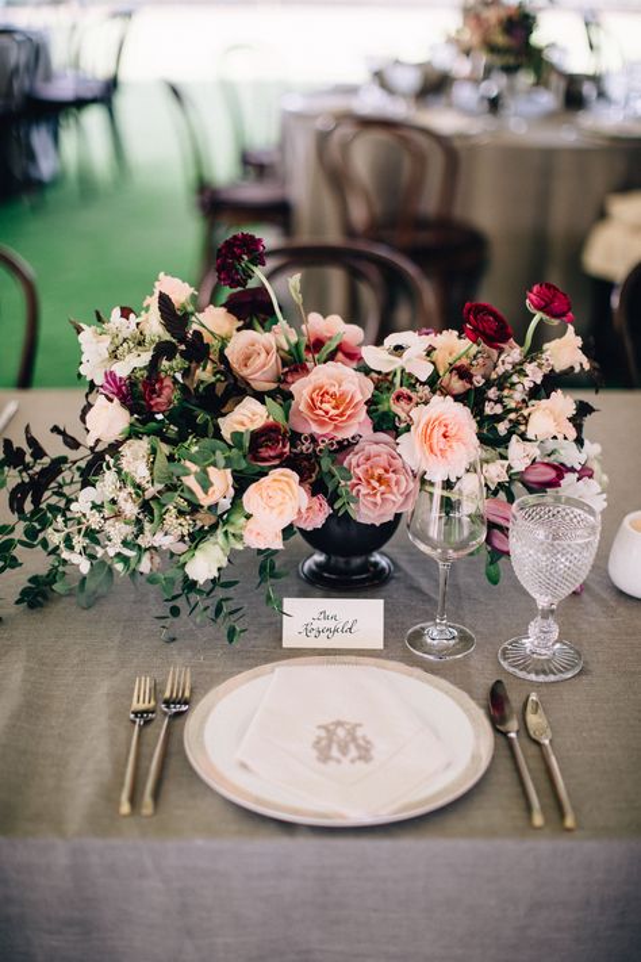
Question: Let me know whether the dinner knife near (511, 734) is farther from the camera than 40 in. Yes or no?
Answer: Yes

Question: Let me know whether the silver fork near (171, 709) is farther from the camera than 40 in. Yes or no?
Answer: Yes

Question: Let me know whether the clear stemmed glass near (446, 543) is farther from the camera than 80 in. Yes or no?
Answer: No

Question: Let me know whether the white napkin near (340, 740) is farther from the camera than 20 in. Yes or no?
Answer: Yes

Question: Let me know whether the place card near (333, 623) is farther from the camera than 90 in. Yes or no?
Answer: No

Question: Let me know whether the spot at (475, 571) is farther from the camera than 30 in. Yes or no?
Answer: Yes

